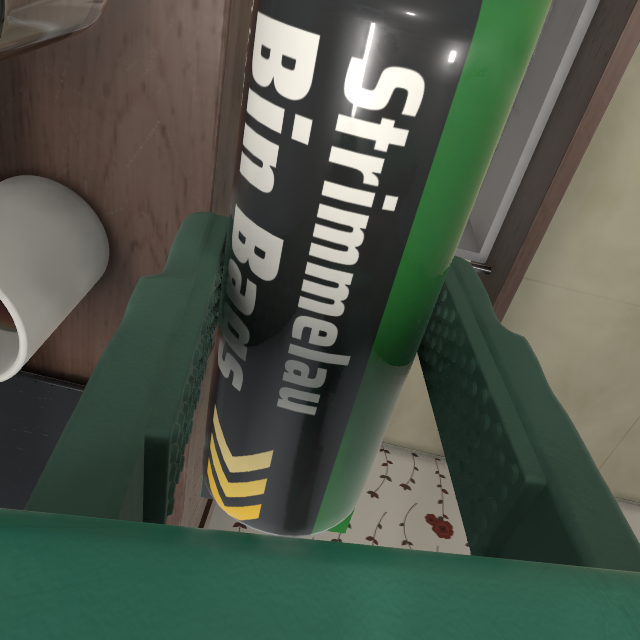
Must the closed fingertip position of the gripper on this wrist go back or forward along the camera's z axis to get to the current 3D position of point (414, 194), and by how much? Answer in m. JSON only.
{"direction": "back", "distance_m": 0.057}

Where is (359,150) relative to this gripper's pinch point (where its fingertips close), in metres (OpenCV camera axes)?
(0.005, -0.009, -0.062)

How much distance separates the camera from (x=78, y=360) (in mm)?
382

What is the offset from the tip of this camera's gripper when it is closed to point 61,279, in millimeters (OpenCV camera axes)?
(-134, -3, 128)

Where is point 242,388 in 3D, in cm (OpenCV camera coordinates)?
(-1.7, 1.5, 11.9)

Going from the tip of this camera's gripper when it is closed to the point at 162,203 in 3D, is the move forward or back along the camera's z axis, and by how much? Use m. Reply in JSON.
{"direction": "forward", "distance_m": 0.161}

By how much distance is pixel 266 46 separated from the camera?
0.277 ft

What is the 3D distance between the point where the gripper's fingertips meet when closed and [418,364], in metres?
1.24

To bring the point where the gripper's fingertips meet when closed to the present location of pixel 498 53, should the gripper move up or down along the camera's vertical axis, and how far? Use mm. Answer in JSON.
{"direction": "up", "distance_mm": 22}

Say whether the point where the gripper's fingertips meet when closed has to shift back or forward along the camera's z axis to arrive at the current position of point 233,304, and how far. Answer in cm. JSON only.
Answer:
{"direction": "back", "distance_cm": 3.2}

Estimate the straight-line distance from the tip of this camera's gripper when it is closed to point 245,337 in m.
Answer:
0.04

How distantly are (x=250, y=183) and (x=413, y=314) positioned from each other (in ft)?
0.13

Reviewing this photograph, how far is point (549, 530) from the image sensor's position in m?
0.08

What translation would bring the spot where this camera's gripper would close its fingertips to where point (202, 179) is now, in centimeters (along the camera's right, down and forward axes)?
(-6.6, -6.0, 15.0)

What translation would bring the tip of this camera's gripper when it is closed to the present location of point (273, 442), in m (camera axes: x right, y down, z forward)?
(-0.012, 0.046, -0.022)

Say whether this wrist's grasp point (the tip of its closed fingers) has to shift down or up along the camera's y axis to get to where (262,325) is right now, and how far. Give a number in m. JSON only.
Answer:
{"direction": "down", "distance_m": 0.019}

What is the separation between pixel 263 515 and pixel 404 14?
116 mm

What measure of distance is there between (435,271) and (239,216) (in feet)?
0.13

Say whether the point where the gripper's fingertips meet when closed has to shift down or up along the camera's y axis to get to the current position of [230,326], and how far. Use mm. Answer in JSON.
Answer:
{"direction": "down", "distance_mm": 19}

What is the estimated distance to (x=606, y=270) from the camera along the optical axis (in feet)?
3.77
